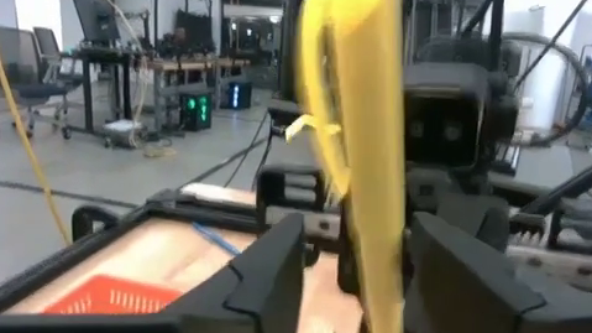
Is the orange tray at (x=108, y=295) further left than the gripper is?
yes
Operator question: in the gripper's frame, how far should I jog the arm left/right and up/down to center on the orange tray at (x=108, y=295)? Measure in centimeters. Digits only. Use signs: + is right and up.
-22.3, -19.9
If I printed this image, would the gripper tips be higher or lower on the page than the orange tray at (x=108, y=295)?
higher
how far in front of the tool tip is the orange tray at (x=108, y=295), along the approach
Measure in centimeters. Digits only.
22.4
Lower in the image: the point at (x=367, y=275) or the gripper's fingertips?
the point at (x=367, y=275)
